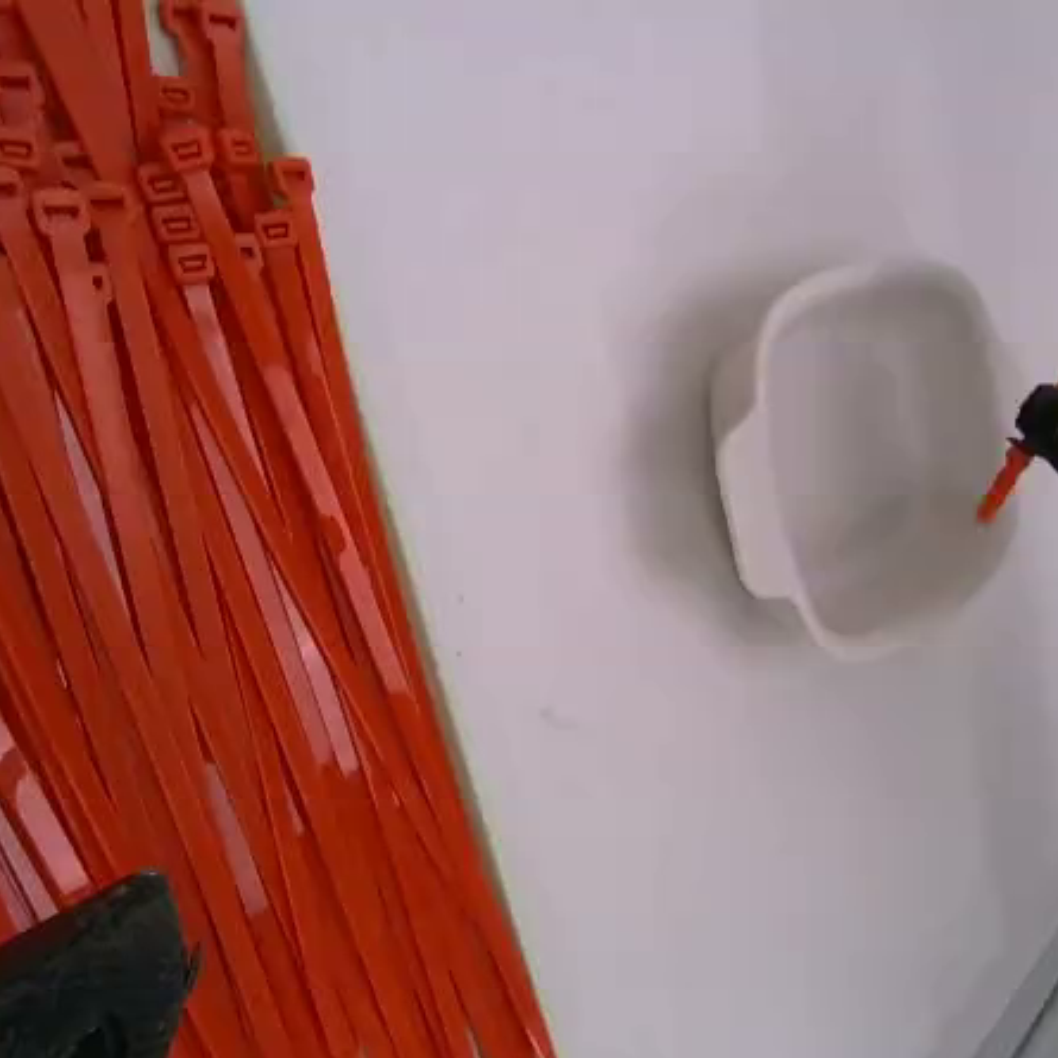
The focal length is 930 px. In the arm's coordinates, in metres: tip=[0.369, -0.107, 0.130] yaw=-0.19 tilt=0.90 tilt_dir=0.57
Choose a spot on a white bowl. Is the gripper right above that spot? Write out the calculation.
White bowl: pixel (857, 422)
Going straight down, the gripper lands at: (182, 792)
Error right in the image ≈ 0.282 m
Error up in the image ≈ 0.140 m
Image right, in the arm's axes = (cos(yaw), sin(yaw)) = (cos(-0.19), sin(-0.19)) = (0.982, -0.189)
Image up, in the arm's axes = (-sin(yaw), cos(yaw)) = (0.189, 0.982)
Move = error right × image right + error up × image up = 0.282 × (0.982, -0.189) + 0.140 × (0.189, 0.982) = (0.303, 0.084) m
Goal = tip + move = (0.369, -0.107) + (0.303, 0.084) = (0.672, -0.023) m
Length of the move = √(0.303² + 0.084²) = 0.314 m
Lined up (within 0.02 m)? 0.314 ≥ 0.02, so no
